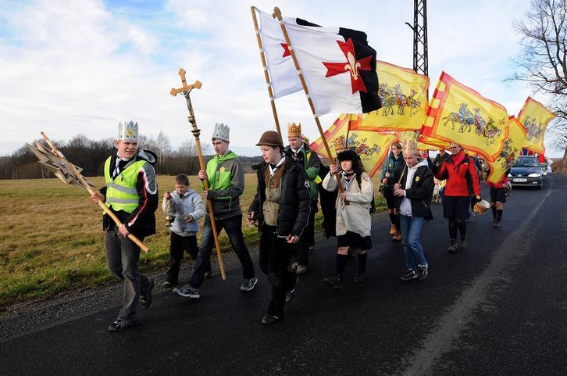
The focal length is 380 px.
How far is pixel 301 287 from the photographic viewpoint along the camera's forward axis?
5049 mm

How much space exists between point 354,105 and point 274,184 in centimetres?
221

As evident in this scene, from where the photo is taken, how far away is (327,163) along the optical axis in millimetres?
8331

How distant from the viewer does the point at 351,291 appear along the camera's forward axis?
4839mm

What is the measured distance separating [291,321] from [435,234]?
17.2 ft

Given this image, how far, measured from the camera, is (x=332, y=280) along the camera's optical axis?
501 centimetres

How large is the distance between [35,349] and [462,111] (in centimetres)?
675

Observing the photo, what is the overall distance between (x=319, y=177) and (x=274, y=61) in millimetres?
1949

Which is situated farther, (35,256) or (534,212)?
(534,212)

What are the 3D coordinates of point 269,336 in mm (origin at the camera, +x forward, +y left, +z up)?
(3628, 128, -1402)

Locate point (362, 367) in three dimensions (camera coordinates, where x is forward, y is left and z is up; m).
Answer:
(3.05, -0.63, -1.43)

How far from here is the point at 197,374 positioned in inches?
118

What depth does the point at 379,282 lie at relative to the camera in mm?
5155

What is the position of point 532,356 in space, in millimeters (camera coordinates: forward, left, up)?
(3185, -2079, -1402)

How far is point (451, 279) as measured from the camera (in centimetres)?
526

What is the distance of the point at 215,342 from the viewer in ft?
11.5

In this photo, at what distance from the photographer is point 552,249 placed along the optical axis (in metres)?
6.77

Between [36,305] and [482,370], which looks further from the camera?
[36,305]

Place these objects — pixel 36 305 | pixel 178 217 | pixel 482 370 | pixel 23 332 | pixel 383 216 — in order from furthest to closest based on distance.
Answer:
1. pixel 383 216
2. pixel 178 217
3. pixel 36 305
4. pixel 23 332
5. pixel 482 370

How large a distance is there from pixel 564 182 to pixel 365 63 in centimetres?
2313

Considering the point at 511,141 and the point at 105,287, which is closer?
the point at 105,287

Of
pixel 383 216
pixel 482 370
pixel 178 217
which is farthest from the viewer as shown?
pixel 383 216

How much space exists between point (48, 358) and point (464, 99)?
6971 millimetres
